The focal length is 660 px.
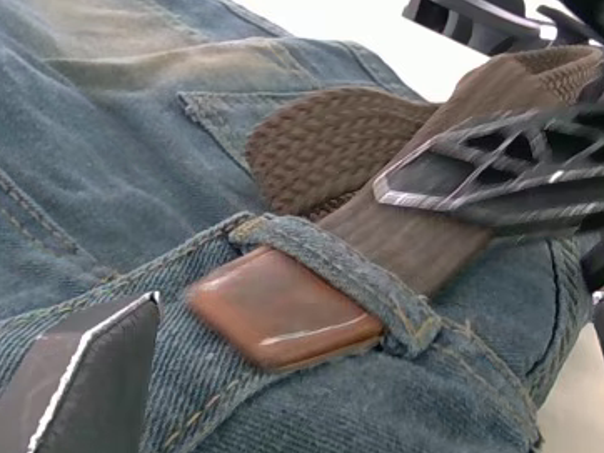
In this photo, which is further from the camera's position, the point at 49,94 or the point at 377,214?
the point at 49,94

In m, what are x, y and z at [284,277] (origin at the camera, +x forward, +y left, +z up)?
(0.142, 0.004, -0.011)

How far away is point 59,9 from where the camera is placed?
1.100 ft

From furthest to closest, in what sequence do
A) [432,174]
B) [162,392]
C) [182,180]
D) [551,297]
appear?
[182,180] > [551,297] > [432,174] > [162,392]

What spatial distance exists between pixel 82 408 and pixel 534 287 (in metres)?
0.147

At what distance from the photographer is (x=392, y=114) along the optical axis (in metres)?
0.217

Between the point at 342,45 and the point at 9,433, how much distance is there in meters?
0.382

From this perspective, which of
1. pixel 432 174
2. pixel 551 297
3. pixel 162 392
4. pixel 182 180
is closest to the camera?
pixel 162 392

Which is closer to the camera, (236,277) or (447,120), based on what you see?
(236,277)

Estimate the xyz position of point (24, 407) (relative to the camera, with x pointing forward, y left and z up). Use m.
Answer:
(0.066, 0.028, -0.018)

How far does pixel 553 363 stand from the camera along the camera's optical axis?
0.578 feet

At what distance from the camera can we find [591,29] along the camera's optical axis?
0.660 feet

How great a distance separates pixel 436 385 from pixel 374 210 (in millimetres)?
44

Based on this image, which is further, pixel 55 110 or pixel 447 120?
pixel 55 110

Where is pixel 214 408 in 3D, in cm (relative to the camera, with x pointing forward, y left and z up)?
(11.8, 1.6, -3.3)

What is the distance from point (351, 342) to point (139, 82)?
0.601 ft

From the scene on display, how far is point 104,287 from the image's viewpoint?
15.3 cm

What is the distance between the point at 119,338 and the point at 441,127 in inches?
4.59

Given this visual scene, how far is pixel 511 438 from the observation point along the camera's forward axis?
0.448 feet

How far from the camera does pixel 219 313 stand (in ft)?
0.435

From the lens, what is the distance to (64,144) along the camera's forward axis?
21.4cm

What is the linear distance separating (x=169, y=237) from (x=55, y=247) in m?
0.033

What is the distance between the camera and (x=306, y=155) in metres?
0.216
